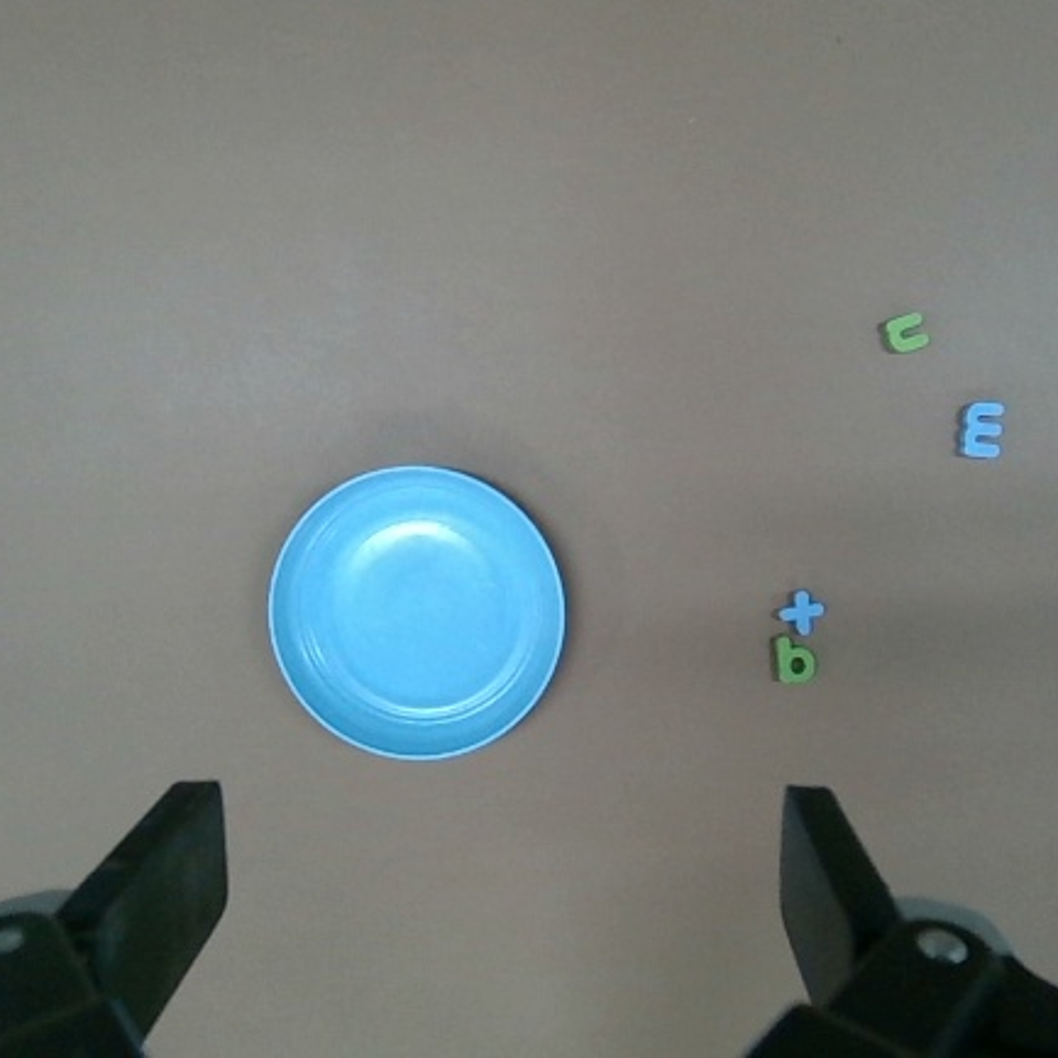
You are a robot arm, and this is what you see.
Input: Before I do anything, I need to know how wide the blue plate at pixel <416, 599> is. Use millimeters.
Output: Around 198 mm.
